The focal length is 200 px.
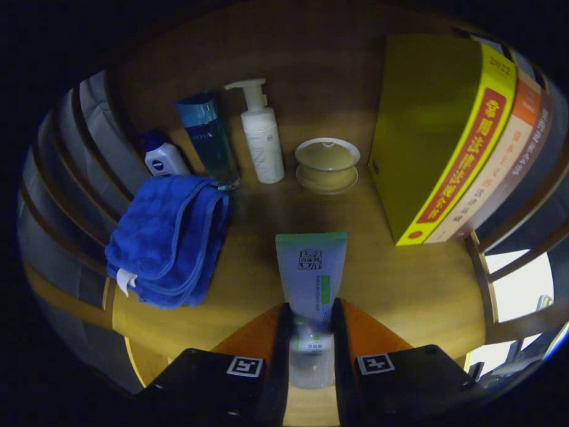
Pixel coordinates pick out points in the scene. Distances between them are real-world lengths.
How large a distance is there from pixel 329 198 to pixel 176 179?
212 mm

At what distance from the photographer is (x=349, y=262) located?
0.723 feet

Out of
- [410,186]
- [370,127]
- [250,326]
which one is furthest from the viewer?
[370,127]

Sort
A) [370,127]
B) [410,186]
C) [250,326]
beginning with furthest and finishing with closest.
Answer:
[370,127] > [410,186] > [250,326]

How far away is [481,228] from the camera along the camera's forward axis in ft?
0.574

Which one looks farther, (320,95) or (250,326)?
(320,95)

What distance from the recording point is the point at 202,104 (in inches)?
7.56

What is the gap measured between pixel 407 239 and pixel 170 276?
0.901 ft

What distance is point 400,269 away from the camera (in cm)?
20.2

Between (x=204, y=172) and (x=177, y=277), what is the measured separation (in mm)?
239

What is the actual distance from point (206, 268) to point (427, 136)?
267 mm

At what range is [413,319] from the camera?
6.26 inches

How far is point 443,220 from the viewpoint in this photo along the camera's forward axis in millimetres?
170

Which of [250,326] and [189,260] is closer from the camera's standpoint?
[250,326]

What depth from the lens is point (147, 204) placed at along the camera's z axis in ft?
0.729

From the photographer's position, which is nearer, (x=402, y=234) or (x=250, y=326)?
(x=250, y=326)

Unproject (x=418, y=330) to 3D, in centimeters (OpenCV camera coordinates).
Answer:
(14.0, 14.5, 14.9)

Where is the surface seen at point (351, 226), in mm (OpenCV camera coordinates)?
(86, 18, 253)

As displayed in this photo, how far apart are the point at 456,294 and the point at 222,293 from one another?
28.6 centimetres

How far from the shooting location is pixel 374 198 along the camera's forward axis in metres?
0.276

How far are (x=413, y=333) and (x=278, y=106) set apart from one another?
36.1 cm

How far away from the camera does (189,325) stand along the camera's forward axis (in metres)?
0.191

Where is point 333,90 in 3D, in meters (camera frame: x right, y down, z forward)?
(0.055, -0.185, 0.214)
